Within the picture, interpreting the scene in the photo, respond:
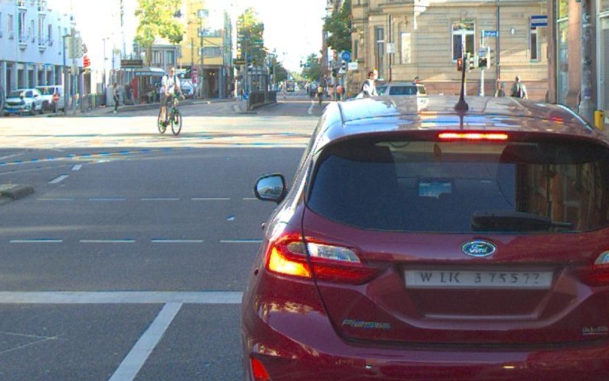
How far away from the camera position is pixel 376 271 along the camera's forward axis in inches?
167

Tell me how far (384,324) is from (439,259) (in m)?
0.28

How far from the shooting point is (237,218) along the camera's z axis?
1451 centimetres

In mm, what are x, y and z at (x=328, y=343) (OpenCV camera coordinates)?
(83, 498, 4246)

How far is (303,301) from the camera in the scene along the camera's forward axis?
4.30m

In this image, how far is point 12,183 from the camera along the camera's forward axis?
19.0 m

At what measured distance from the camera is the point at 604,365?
410 cm

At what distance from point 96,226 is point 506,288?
1001 centimetres

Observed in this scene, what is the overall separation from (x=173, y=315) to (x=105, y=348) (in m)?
1.10

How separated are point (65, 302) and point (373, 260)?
5.23m

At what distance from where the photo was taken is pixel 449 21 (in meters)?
62.0

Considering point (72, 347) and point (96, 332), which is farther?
point (96, 332)

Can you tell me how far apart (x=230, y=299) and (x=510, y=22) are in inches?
2138

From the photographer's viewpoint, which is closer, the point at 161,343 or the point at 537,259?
the point at 537,259

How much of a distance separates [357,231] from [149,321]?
426 centimetres

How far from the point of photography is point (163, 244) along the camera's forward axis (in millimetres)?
12133

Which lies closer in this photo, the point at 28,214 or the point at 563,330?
the point at 563,330

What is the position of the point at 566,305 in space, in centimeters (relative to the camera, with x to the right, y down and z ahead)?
(88, 37, 408)

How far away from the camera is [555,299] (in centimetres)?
418

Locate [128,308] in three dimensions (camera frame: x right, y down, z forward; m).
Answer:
(-1.21, 0.77, 8.61)

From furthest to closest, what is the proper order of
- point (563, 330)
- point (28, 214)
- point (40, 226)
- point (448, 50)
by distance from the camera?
point (448, 50), point (28, 214), point (40, 226), point (563, 330)

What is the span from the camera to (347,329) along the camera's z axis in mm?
4223

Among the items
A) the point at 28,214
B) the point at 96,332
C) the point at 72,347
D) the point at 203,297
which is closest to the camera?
the point at 72,347
